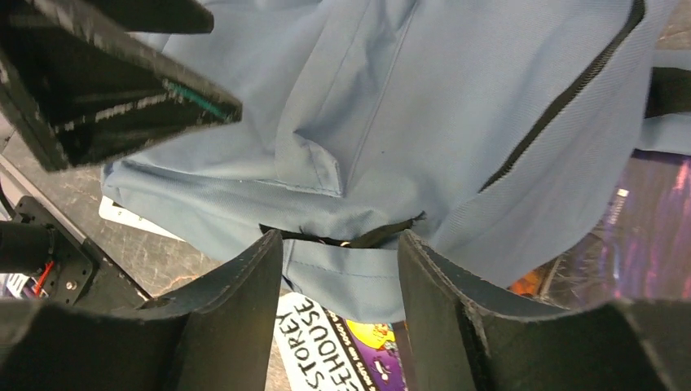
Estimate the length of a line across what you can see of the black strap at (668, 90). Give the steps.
Real span: about 3.0 cm
Edge pixels: (668, 68), (668, 113)
Span in pixels = 113 - 68 = 45 px
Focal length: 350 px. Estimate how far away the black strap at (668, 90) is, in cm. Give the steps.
Distance from the camera = focal length * real span / span in pixels = 350 * 3.0 / 45 = 23.3 cm
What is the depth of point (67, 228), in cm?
46.5
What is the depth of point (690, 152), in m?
0.218
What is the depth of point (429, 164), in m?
0.236
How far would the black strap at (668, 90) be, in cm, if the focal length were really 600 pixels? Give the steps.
Distance from the camera = focal length * real span / span in pixels = 600 * 3.0 / 45 = 40.0 cm
